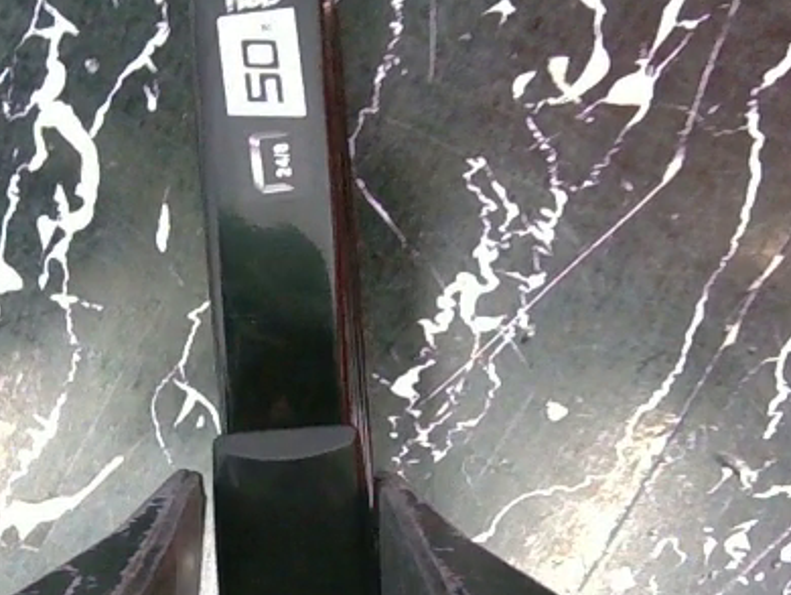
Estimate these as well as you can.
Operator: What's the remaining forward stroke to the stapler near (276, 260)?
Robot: 0.029 metres.
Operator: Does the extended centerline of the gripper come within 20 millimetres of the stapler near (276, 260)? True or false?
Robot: False.
